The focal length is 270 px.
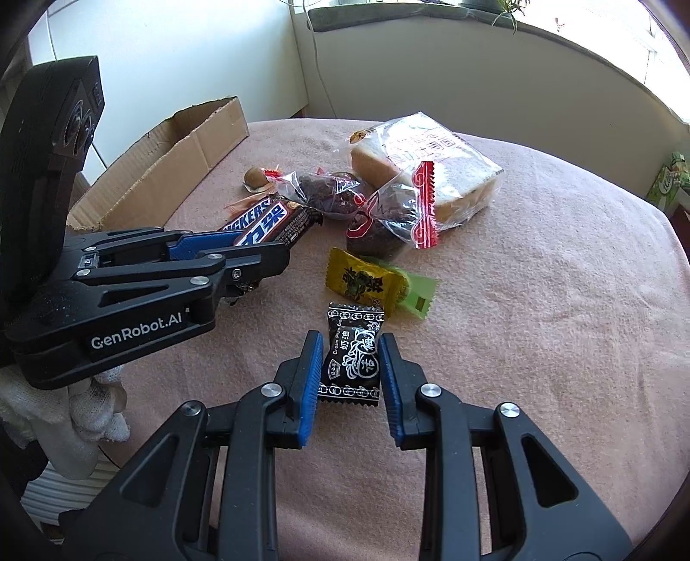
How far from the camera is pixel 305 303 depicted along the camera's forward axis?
0.160 m

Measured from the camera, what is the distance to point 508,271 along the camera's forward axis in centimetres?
15.7

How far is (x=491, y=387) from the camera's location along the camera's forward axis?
0.380ft

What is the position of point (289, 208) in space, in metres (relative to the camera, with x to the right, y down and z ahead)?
(-0.034, -0.039, 0.153)

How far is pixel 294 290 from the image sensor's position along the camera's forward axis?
16.7cm

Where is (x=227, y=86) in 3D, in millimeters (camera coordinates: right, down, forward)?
(-255, -399, 423)

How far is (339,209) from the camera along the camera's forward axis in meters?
0.170

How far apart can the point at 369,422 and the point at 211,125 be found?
0.330m

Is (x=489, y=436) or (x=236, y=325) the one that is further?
(x=236, y=325)

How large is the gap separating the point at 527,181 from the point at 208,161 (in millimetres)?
353

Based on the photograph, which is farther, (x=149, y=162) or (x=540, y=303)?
(x=149, y=162)

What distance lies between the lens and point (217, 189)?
253mm

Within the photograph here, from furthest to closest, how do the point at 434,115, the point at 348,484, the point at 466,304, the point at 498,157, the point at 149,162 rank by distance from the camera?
the point at 434,115, the point at 149,162, the point at 498,157, the point at 466,304, the point at 348,484

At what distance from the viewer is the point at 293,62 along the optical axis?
0.571 m

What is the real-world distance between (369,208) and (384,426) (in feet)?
0.369

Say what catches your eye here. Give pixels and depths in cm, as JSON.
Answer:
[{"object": "yellow candy packet", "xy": [367, 281], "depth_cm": 14.6}, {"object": "small black plum candy packet", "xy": [352, 350], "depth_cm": 11.5}]

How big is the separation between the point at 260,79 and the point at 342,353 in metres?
0.672

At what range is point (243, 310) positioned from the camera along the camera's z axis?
0.161 m
